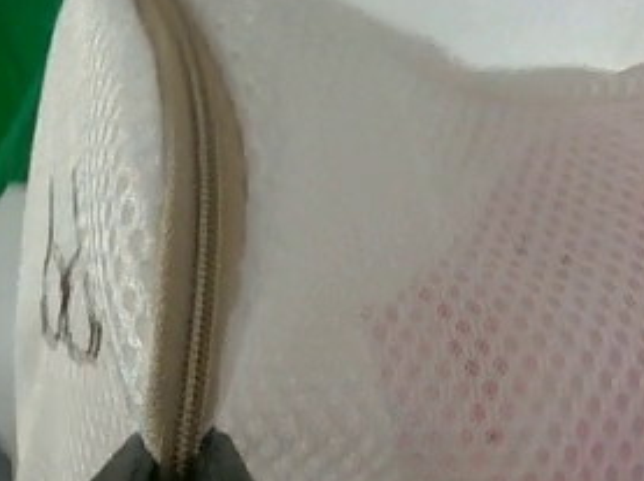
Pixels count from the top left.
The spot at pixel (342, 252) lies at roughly fifteen centimetres from the camera.
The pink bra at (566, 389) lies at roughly fifteen centimetres from the camera.
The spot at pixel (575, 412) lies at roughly fifteen centimetres from the camera.
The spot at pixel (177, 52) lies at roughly sixteen centimetres from the camera.
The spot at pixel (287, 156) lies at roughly fifteen centimetres from the camera.
